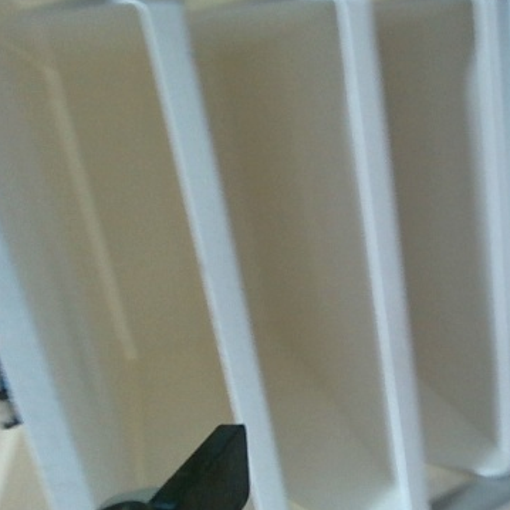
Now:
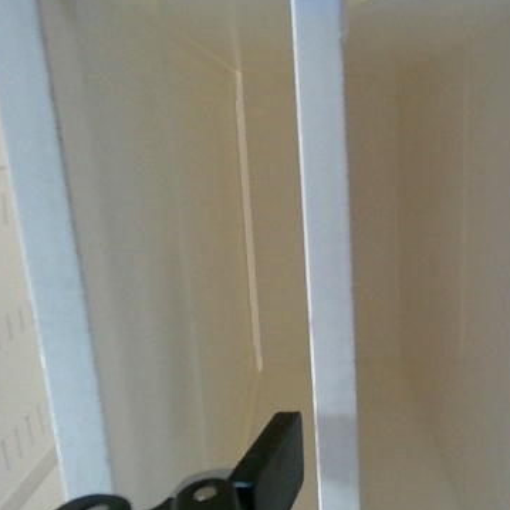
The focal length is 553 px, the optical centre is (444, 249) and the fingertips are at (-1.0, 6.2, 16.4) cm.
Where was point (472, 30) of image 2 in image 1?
[284, 25]
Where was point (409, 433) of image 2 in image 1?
[291, 377]
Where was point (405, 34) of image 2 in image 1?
[227, 30]
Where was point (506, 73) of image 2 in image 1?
[317, 60]
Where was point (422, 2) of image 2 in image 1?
[240, 13]
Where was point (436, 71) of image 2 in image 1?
[256, 60]
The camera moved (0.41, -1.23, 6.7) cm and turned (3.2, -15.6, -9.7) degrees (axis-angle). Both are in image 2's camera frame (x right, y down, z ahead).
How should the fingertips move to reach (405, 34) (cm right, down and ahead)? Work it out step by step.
Same point in image 1: (227, 30)
Lens distortion: small
Without the rotation = (227, 30) rotated by (-3.2, 15.6, 9.7) degrees = (423, 58)
Parallax in y = 58 - 34 = 24 px
Pixels from centre = 58 - 249 = -191 px
Depth = (focal length * move down - pixels from centre * move ahead) / parallax = (553 * (-1.23) - (-191) * 6.7) / 24 = (-680.19 - (-1279.7)) / 24 = 599.51 / 24 = 25.0 cm
Right of the camera = (x - centre x) * depth / focal length = (405 - 444) * 25.0 / 553 = -1.8 cm
Down from the camera = (y - centre y) * depth / focal length = (34 - 249) * 25.0 / 553 = -9.7 cm
From the fingertips = (right, down, depth) - fingertips = (-1.8, -9.7, 25.0) - (-1.0, 6.2, 16.4) = (-0.8, -15.9, 8.6) cm
Between the fingers? no
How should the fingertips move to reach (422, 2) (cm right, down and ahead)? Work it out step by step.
Same point in image 1: (240, 13)
Lens distortion: small
Without the rotation = (240, 13) rotated by (-3.2, 15.6, 9.7) degrees = (437, 43)
Parallax in y = 43 - 2 = 41 px
Pixels from centre = 43 - 249 = -206 px
Depth = (focal length * move down - pixels from centre * move ahead) / parallax = (553 * (-1.23) - (-206) * 6.7) / 41 = (-680.19 - (-1380.2)) / 41 = 700.01 / 41 = 17.1 cm
Right of the camera = (x - centre x) * depth / focal length = (422 - 444) * 17.1 / 553 = -0.7 cm
Down from the camera = (y - centre y) * depth / focal length = (2 - 249) * 17.1 / 553 = -7.6 cm
From the fingertips = (right, down, depth) - fingertips = (-0.7, -7.6, 17.1) - (-1.0, 6.2, 16.4) = (0.3, -13.8, 0.7) cm
Between the fingers? no
